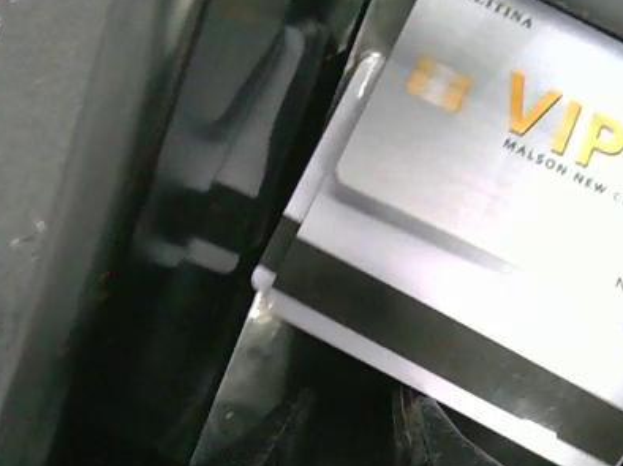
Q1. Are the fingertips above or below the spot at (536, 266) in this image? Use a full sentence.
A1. In the image, the fingertips are below the spot at (536, 266).

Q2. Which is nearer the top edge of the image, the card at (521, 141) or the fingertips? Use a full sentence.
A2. The card at (521, 141) is nearer the top of the image than the fingertips.

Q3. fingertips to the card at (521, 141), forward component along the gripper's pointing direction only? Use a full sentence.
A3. The along-axis distance from the fingertips to the card at (521, 141) works out to 22 mm.

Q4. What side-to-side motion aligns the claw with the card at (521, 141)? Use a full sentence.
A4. The side-to-side move that centers the gripper on the card at (521, 141) is 35 mm right.

